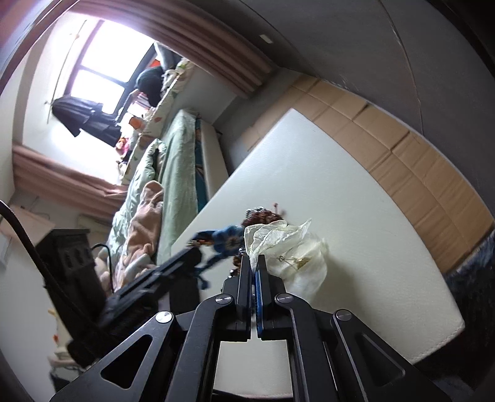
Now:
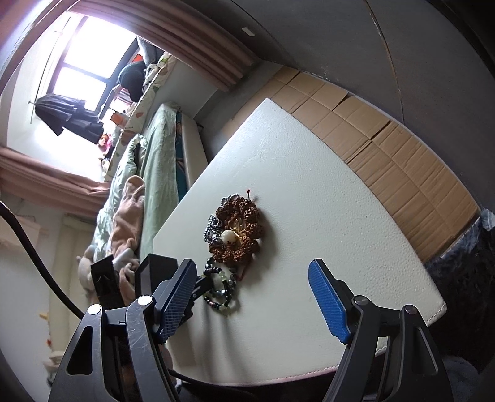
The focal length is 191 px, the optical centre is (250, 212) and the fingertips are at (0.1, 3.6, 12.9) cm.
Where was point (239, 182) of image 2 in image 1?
[265, 194]
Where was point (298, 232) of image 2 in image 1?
[324, 247]
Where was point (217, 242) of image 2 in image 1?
[243, 256]
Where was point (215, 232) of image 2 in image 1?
[240, 245]
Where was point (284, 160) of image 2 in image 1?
[312, 173]
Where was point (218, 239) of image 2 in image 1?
[244, 252]
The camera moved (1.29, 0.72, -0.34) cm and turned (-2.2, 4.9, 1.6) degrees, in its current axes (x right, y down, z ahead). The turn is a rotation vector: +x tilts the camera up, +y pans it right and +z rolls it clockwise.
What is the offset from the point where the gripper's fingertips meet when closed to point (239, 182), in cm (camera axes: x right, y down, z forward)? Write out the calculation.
Match in image 1: (265, 194)
Lens distortion: small
Corrected for the turn = (265, 194) rotated by (2.2, -4.9, -1.6) degrees = (248, 186)
Disparity in x = 248 - 239 = 9 px, too small to triangulate
Estimated depth ≈ 27.1 cm
Right of the camera = (x - centre x) · depth / focal length = (239 - 250) · 27.1 / 191 = -1.6 cm
Down from the camera = (y - centre y) · depth / focal length = (182 - 212) · 27.1 / 191 = -4.3 cm
From the fingertips = (right, down, depth) - fingertips = (-1.6, -4.3, 27.1) - (0.1, 3.6, 12.9) = (-1.7, -7.9, 14.2) cm
Is that point where the fingertips would close? no
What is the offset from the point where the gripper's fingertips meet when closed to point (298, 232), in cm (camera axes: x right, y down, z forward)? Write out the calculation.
Match in image 1: (324, 247)
Lens distortion: too large to triangulate
Estimated depth ≈ 18.3 cm
Right of the camera = (x - centre x) · depth / focal length = (298 - 250) · 18.3 / 191 = 4.6 cm
Down from the camera = (y - centre y) · depth / focal length = (232 - 212) · 18.3 / 191 = 1.9 cm
From the fingertips = (right, down, depth) - fingertips = (4.6, 1.9, 18.3) - (0.1, 3.6, 12.9) = (4.5, -1.7, 5.4) cm
Is that point where the fingertips would close? no
